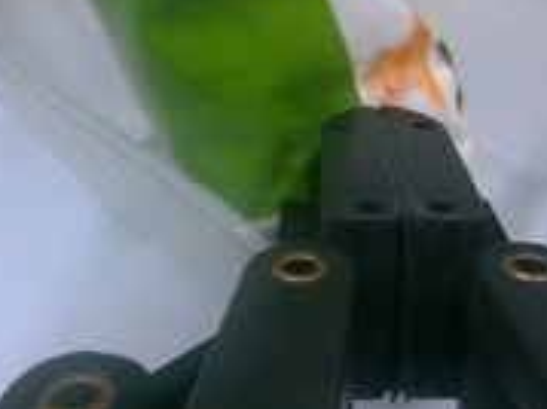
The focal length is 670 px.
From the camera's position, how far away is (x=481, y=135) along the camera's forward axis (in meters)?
0.20

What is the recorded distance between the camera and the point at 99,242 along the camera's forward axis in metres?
0.21

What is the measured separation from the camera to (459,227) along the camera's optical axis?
0.276 ft

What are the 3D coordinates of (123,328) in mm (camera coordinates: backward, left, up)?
(-192, 41, -35)

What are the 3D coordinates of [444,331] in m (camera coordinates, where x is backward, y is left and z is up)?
(-0.087, -0.023, -0.017)

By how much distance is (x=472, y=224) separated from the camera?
0.276 feet

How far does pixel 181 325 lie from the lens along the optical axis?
18.8 cm

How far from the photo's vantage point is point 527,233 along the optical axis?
0.17 metres

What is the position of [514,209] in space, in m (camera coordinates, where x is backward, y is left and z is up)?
(-0.181, -0.068, -0.001)

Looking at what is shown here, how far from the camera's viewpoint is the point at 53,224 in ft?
0.71

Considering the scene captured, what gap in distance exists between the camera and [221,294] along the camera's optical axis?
7.51 inches

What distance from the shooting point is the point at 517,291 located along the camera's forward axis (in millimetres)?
71
